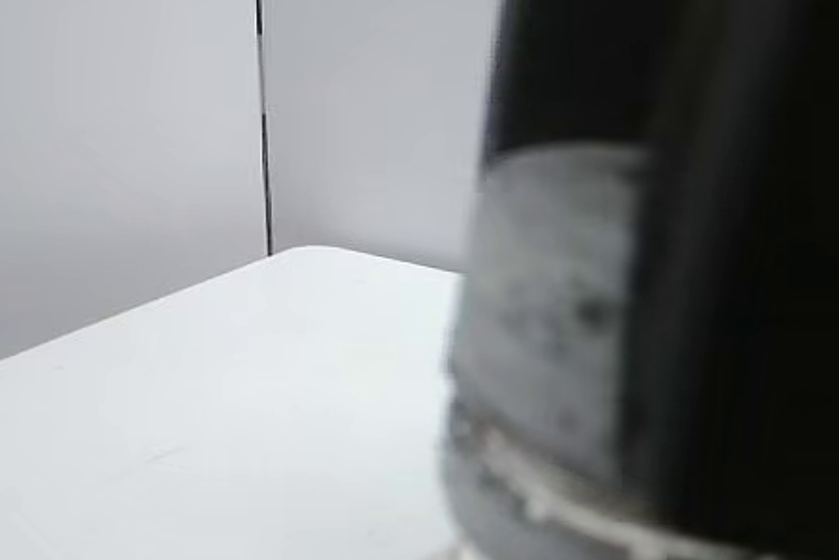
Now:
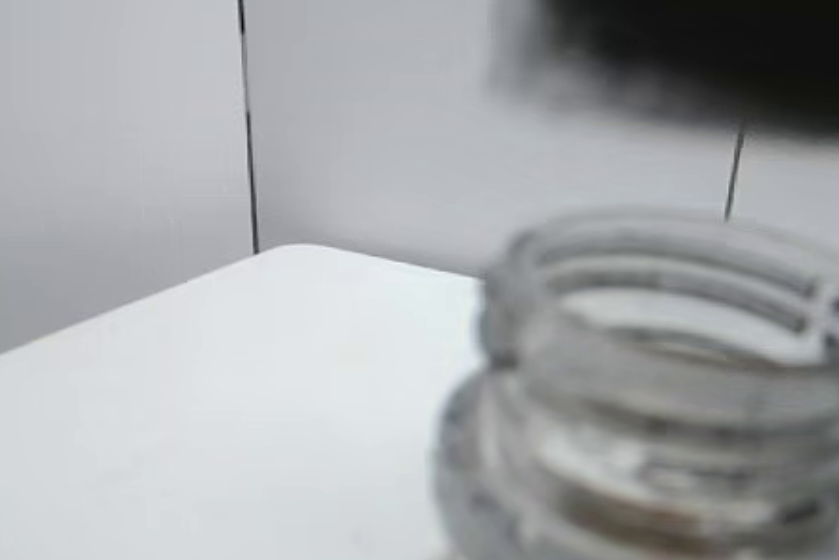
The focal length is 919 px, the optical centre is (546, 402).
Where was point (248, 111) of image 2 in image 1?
[263, 112]
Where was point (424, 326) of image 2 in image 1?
[433, 328]
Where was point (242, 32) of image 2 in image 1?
[259, 34]
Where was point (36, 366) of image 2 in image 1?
[48, 363]
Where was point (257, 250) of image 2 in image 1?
[270, 252]
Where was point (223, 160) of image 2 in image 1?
[237, 161]
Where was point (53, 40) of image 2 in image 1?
[70, 40]
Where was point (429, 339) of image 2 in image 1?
[439, 341]
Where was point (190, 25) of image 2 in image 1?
[205, 27]
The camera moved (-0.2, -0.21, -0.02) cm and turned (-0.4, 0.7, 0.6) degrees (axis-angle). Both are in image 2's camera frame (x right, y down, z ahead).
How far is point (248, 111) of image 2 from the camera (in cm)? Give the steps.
Same point in image 1: (263, 112)
Lens distortion: small
With the camera's turn undone = (263, 112) rotated by (0.4, -0.7, -0.6) degrees = (247, 107)
Parallax in y = 107 − 111 = -4 px, too small to triangulate
Depth by eye ≈ 68.7 cm
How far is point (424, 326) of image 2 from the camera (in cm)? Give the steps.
Same point in image 1: (433, 328)
Lens distortion: small
With the camera's turn undone = (433, 328) rotated by (0.4, -0.7, -0.6) degrees = (421, 323)
Parallax in x = 421 − 424 = -3 px, too small to triangulate
Depth by eye ≈ 55.7 cm
